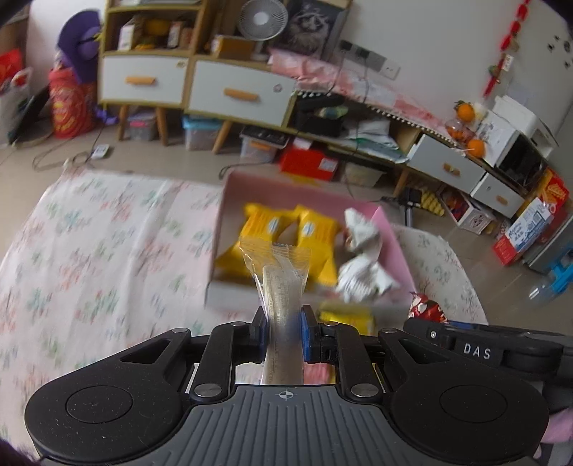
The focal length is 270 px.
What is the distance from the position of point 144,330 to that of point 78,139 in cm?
116.6

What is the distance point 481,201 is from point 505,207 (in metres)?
0.234

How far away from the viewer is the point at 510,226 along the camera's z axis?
1.220m

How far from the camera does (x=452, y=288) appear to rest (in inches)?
16.32

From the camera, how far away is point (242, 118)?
903mm

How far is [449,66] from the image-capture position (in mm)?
918

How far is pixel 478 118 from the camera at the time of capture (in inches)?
40.92

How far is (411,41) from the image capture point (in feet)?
2.813

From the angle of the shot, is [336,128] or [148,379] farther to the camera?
[336,128]

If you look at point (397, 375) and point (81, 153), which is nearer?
point (397, 375)

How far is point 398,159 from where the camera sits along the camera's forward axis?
40.24 inches

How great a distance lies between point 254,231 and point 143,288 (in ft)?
0.459

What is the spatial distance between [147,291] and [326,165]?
3.153ft

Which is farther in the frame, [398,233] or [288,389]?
[398,233]

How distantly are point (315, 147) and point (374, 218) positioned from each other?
0.713 m

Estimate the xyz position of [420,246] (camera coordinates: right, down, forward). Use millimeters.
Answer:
(253, -3, 466)

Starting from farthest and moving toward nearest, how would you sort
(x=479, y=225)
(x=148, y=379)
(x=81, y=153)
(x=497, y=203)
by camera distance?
1. (x=479, y=225)
2. (x=497, y=203)
3. (x=81, y=153)
4. (x=148, y=379)

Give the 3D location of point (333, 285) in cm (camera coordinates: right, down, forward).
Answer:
(5.4, 4.3, 30.4)

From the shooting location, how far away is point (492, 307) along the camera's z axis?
38.58 inches

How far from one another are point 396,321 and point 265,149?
0.913 m

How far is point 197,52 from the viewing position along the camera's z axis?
0.711m

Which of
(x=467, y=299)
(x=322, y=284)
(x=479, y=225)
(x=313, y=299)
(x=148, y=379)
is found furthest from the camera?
(x=479, y=225)

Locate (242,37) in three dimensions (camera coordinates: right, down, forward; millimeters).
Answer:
(-169, -793, 770)
